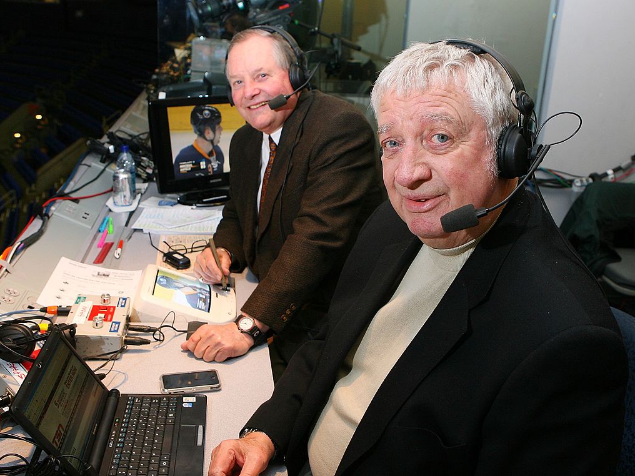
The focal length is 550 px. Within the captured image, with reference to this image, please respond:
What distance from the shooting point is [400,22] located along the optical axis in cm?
314

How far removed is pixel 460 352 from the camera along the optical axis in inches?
36.1

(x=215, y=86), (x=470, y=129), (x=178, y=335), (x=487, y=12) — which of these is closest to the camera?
(x=470, y=129)

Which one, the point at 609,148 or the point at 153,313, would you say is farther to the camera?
the point at 609,148

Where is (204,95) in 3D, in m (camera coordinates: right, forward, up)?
(-0.47, 2.32, 0.59)

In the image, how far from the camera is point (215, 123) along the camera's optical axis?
2.37 m

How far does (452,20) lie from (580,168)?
3.54 ft

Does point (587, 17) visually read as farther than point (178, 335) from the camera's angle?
Yes

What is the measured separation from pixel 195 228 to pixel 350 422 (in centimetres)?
122

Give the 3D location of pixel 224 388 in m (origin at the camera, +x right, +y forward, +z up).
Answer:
(-0.21, 1.25, -0.34)

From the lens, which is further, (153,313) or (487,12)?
(487,12)

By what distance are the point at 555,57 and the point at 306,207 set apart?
1.97 meters

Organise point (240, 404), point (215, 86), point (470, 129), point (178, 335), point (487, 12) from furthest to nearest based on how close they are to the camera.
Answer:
point (487, 12) > point (215, 86) > point (178, 335) > point (240, 404) > point (470, 129)

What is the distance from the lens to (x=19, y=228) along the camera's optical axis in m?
2.94

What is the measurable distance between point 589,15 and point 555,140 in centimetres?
64

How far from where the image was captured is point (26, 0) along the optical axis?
4.00 meters

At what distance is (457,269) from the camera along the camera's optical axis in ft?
3.32

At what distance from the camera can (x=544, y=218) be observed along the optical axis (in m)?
0.96

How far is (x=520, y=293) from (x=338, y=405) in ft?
1.46

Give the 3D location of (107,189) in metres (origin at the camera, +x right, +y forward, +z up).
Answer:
(-0.93, 2.46, 0.21)

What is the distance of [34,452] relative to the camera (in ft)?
3.33

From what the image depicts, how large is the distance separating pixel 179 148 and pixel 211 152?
15 cm

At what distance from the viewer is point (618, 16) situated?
2.80m
